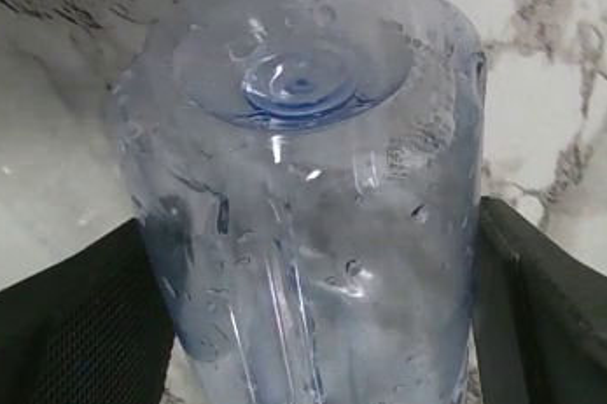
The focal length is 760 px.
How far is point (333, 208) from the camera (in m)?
0.11
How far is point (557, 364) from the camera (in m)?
0.08
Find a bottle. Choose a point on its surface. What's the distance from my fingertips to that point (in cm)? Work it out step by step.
Where the fingertips would meet: at (325, 212), depth ≈ 14.9 cm
Bottle: at (301, 91), depth ≈ 12.1 cm
Ahead = object depth − fingertip depth = 12.1 − 14.9 = -2.8 cm
Right of the fingertips ≈ -0.2 cm
Down from the fingertips ≈ -2.3 cm
Straight-line distance = √(ahead² + right² + down²) = √((-2.8)² + (-0.2)² + (-2.3)²) = 3.6 cm
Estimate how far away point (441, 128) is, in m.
0.11
